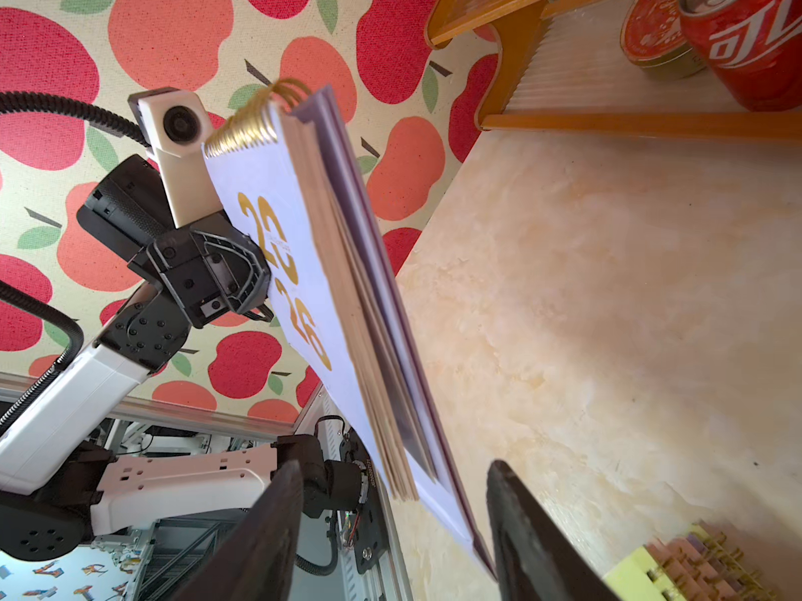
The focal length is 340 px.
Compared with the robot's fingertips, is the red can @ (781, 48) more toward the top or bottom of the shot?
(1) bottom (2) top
2
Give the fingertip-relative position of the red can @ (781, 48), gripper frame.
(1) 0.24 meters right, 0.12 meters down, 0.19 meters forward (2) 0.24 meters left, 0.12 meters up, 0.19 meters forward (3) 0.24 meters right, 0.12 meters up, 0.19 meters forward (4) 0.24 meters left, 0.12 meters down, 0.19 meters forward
3
